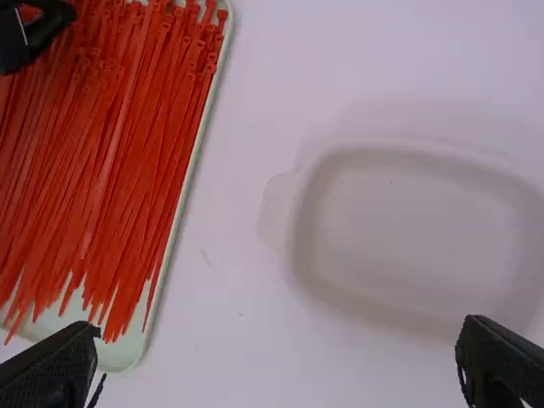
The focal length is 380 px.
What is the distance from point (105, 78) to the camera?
381 mm

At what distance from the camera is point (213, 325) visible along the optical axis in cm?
34.8

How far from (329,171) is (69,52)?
298mm

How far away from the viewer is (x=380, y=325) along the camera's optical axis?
314 millimetres

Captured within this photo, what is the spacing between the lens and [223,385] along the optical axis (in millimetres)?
341

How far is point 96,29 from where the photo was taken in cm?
39.1

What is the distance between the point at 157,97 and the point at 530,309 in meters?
0.357

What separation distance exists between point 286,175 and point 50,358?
27.9cm

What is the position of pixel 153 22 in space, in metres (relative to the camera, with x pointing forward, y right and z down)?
(0.372, -0.116, -0.178)

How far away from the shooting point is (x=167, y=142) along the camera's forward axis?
1.190 feet

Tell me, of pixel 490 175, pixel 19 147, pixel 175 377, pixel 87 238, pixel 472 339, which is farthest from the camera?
pixel 19 147

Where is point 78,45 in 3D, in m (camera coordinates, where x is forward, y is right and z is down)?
(0.392, -0.200, -0.164)

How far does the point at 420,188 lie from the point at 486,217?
0.180 feet

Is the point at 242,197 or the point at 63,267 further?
the point at 63,267

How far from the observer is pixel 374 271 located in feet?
1.043

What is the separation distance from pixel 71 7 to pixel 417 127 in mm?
332

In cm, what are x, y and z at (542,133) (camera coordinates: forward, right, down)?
(29.9, 21.7, -5.6)

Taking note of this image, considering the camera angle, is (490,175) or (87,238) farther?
(87,238)

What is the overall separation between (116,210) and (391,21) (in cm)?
30.9

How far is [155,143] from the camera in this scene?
36.5 centimetres

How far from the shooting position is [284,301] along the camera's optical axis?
335 millimetres

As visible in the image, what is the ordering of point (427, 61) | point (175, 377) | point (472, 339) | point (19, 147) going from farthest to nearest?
point (19, 147) → point (175, 377) → point (427, 61) → point (472, 339)
